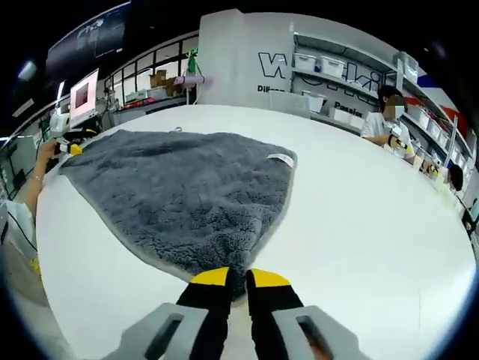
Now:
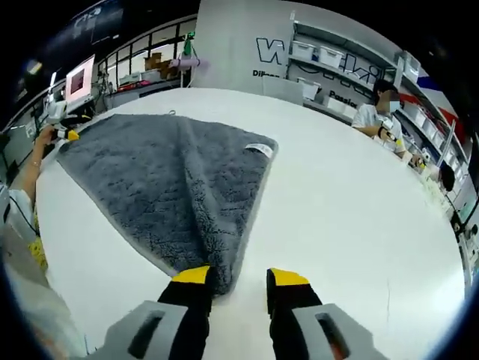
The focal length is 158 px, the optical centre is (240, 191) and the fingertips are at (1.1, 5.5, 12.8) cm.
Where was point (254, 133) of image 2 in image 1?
[271, 145]
